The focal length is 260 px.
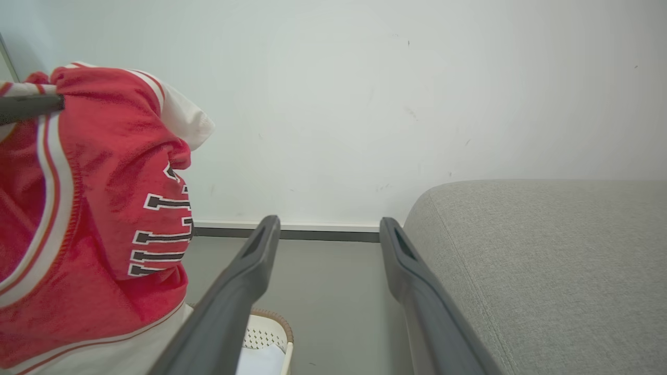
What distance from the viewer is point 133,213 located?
197 millimetres

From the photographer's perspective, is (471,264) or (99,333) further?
(471,264)

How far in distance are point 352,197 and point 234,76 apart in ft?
1.556

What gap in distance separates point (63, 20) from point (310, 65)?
705 mm

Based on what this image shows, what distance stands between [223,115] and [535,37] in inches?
31.71

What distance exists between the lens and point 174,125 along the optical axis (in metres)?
0.244

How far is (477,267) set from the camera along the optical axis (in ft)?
1.017

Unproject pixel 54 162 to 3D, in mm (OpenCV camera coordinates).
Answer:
(-195, -31, 169)

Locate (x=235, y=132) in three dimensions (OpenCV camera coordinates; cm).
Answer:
(-28.8, -22.1, 75.4)

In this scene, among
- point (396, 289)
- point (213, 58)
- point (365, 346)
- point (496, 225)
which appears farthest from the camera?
point (213, 58)

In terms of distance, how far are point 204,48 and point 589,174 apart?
110.4 cm

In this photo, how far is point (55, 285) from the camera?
17.7 cm

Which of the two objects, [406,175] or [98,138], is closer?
[98,138]

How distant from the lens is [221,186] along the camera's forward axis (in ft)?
2.784

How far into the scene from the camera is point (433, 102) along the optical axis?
0.653m

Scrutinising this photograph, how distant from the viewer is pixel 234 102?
2.334 ft

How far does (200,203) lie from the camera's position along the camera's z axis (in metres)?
0.894

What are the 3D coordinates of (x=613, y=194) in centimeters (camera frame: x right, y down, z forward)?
(42.8, -1.9, 36.8)

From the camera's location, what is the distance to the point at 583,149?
65.7cm

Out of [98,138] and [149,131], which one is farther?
[149,131]

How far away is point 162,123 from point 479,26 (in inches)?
26.73

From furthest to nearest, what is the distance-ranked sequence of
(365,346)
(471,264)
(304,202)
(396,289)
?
(304,202) > (365,346) > (471,264) > (396,289)

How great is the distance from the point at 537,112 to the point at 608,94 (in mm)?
168
